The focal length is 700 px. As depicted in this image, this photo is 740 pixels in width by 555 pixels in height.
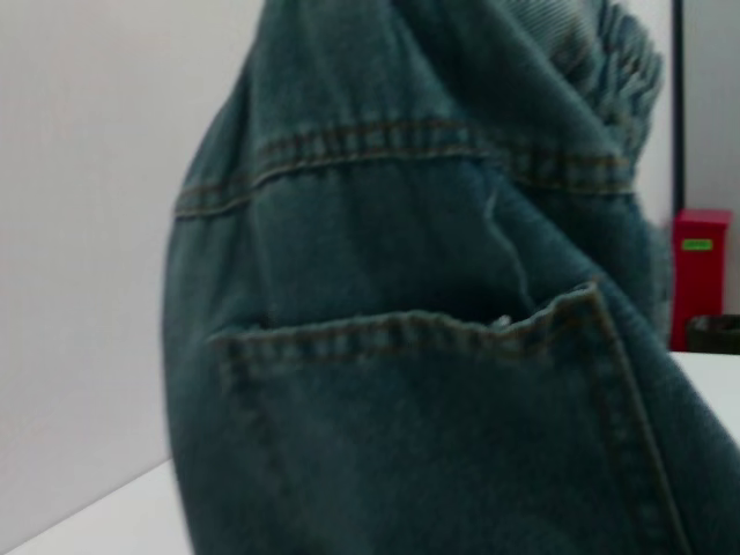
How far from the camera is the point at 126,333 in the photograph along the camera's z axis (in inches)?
18.78

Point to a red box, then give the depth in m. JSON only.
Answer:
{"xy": [698, 271], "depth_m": 1.656}

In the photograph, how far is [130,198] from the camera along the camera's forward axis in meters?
0.461

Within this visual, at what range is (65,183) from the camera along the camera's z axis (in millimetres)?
419

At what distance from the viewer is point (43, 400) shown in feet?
1.402

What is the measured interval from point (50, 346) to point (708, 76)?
135.5 cm

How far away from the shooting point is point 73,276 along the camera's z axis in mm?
436

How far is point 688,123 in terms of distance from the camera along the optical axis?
1444 millimetres

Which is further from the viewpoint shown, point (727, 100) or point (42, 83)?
point (727, 100)

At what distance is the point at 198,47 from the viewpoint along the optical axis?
19.12 inches

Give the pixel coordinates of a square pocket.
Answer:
(439, 441)

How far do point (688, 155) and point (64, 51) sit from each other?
54.24 inches

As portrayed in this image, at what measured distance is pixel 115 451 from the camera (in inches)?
18.76

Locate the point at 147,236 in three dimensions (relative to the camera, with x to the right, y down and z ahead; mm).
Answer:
(-146, -30, 481)

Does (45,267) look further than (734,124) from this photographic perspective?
No

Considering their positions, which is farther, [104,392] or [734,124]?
[734,124]

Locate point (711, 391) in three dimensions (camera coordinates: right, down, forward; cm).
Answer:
(25.7, 8.2, 52.4)

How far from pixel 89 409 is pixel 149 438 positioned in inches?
2.33

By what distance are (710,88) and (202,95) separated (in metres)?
1.221

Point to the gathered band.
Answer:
(619, 52)
